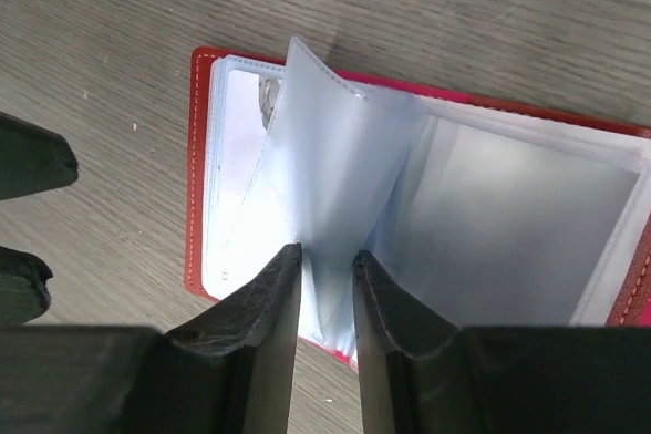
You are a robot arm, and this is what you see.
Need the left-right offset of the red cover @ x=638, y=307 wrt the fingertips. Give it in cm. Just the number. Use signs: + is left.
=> -8.5
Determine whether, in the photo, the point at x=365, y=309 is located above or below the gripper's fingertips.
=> below
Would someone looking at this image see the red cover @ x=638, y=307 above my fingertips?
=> no
